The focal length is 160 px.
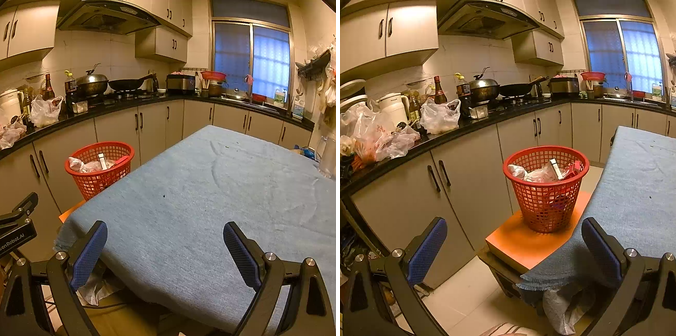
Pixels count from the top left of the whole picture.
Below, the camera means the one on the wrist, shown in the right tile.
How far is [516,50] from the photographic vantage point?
1448mm

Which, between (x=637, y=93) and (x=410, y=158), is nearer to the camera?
(x=410, y=158)

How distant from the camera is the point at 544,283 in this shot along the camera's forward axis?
0.18 meters

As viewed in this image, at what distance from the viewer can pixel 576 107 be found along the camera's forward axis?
1.54 metres

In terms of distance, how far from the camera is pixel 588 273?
6.18 inches

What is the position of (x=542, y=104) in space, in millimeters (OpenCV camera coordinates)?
(255, -486, 1128)

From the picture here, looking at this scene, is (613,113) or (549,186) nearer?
(549,186)

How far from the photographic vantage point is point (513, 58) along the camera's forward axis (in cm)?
151.8

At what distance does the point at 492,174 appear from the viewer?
35.53 inches

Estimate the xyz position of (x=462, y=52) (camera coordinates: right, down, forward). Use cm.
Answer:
(-40.1, -100.2, 107.0)

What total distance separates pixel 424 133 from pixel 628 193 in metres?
0.84

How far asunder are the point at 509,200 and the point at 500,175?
0.22 metres

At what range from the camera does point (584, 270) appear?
0.540 feet

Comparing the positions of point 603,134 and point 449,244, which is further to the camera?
point 603,134

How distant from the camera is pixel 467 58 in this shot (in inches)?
44.30

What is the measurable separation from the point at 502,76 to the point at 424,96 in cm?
90.6

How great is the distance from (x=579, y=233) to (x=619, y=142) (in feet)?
1.38
